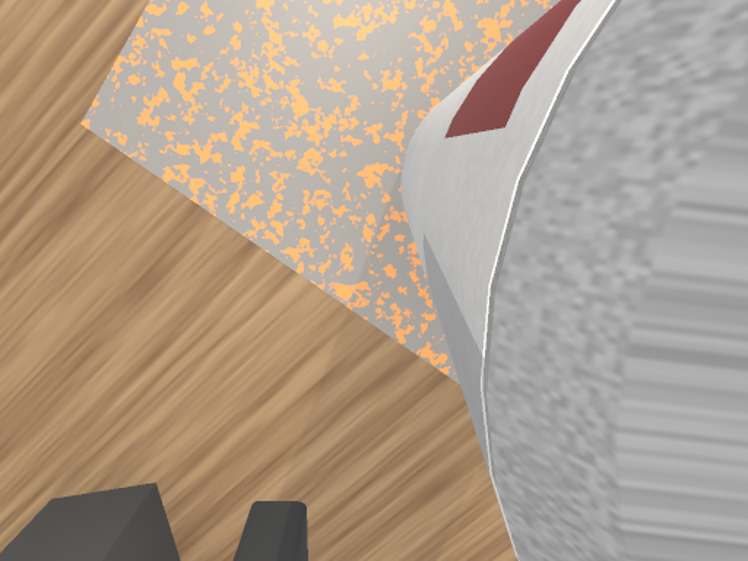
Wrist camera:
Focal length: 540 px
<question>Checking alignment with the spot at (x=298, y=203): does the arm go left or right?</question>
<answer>I'm going with left.</answer>
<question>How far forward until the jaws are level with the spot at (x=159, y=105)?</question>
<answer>6.9 cm.</answer>
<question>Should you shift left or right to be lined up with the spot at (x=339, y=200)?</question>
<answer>left</answer>
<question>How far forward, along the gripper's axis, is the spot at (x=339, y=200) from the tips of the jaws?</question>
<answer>Around 6.8 cm forward.</answer>
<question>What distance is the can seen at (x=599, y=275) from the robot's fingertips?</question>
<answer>The gap is 9.5 cm.</answer>
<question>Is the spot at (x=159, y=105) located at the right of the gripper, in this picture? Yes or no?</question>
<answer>no</answer>
